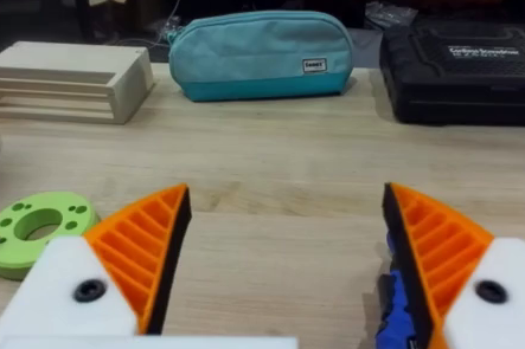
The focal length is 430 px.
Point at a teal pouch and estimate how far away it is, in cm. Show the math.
Location: (261, 55)
Opposite edges: (168, 59), (352, 50)
Size in the image = √((352 - 168)² + (59 - 50)²) = 184 px
Real size ≈ 23.6 cm
Distance = focal length × real size / size in the image = 430 × 23.6 / 184 = 55.2 cm
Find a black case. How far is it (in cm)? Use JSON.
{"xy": [490, 71], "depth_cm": 49.3}
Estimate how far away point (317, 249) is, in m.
0.372
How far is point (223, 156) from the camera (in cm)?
47.4
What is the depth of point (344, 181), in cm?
44.0
